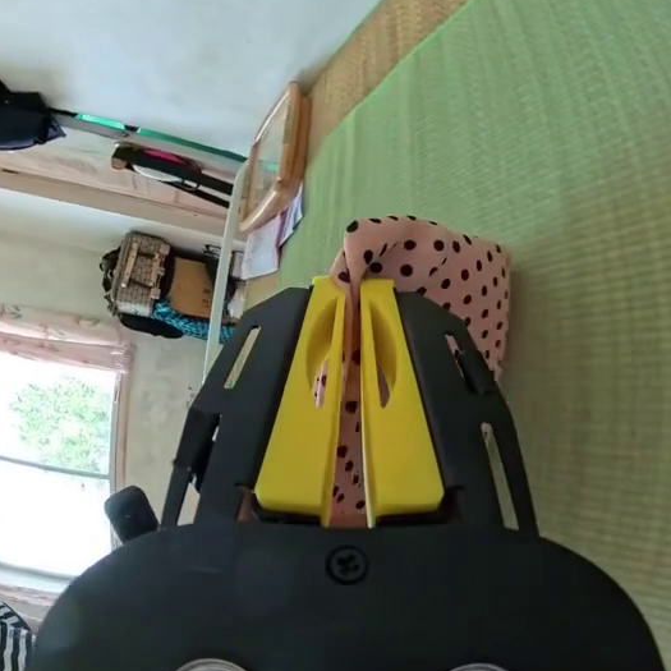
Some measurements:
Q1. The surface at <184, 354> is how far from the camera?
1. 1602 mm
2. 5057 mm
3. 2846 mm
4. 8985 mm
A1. 3.

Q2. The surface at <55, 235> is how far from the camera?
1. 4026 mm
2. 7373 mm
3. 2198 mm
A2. 3.

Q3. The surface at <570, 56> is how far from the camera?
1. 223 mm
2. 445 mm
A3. 1.

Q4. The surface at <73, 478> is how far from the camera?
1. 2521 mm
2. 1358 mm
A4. 1.

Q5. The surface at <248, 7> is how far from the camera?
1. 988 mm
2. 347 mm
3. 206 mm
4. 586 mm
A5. 4.

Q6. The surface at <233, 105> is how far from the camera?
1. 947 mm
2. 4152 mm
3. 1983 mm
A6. 1.

